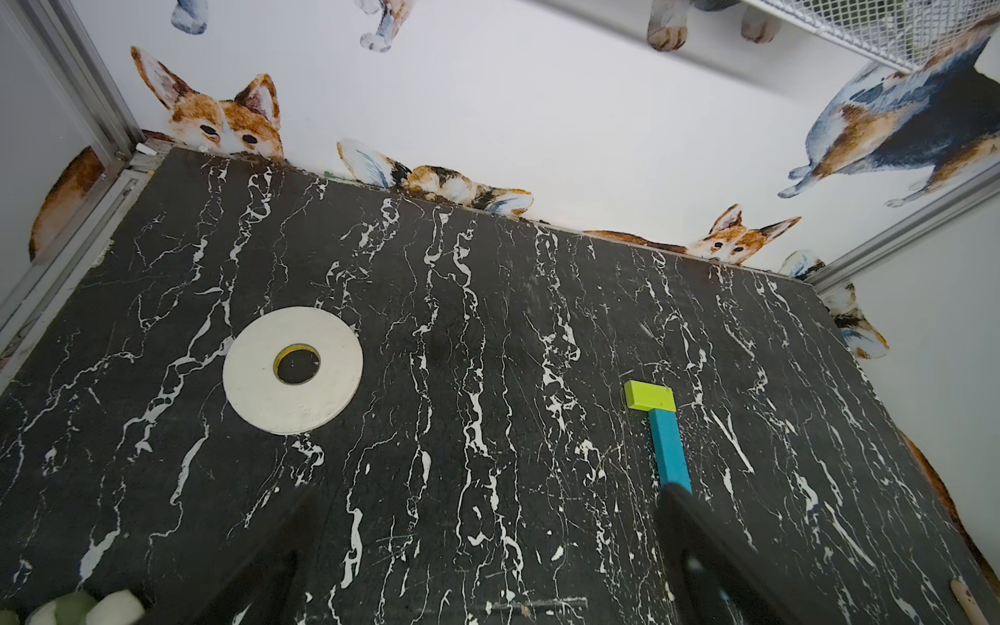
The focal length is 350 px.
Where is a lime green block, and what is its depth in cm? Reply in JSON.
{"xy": [647, 398], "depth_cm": 42.8}
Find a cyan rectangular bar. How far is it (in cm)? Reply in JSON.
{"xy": [672, 463], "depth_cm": 39.1}
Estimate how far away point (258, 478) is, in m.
0.297
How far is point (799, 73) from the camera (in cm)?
41.2
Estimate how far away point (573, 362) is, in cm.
44.3
